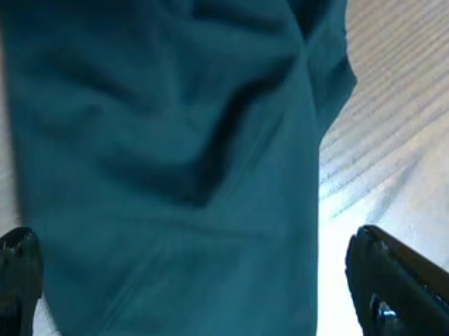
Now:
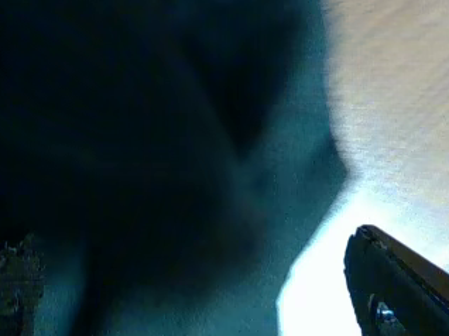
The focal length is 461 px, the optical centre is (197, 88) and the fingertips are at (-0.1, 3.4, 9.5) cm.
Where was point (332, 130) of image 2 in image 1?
[347, 54]
